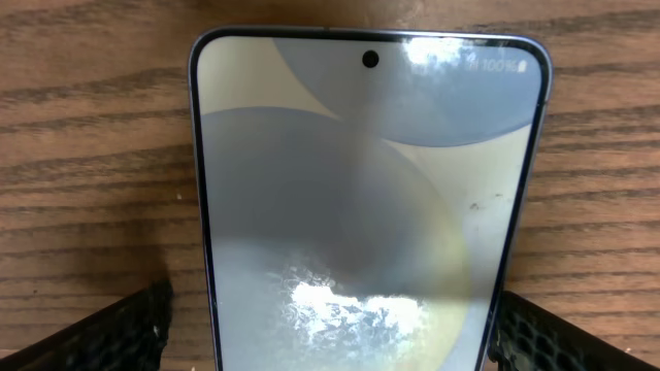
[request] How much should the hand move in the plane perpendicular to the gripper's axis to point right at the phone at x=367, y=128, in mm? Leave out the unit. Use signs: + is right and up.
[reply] (+9, +52)
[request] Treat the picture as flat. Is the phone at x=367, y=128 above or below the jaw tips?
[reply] above
